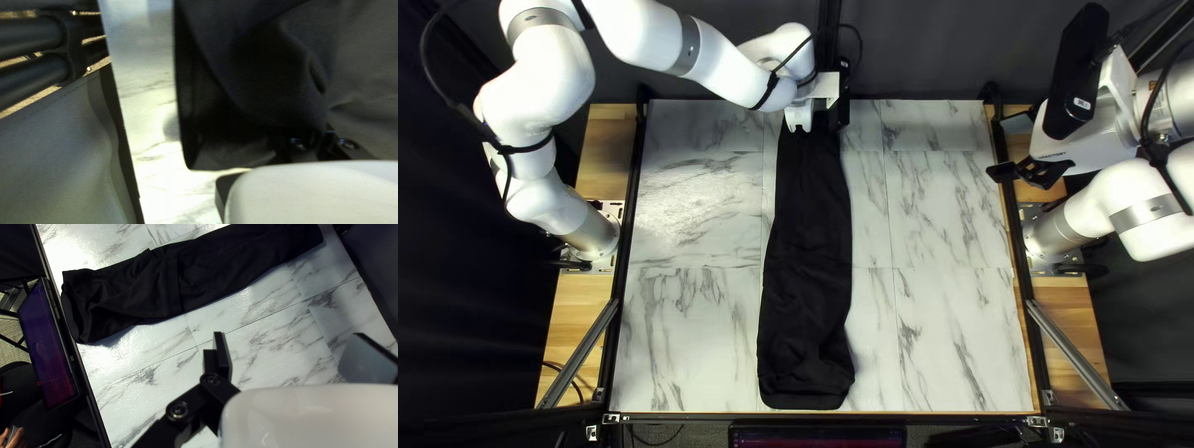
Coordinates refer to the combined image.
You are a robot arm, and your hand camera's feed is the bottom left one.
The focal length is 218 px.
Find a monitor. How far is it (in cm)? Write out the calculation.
Position in the image: (48, 345)
Edges: (31, 291), (62, 404)
Size in pixels = √((62 − 31)² + (404 − 291)²) = 117 px
Real size ≈ 35.6 cm
Depth = focal length × real size ÷ size in pixels = 218 × 35.6 ÷ 117 = 66.3 cm
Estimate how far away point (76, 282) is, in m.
0.563
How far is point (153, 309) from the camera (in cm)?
57.9
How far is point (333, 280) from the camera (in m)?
0.570
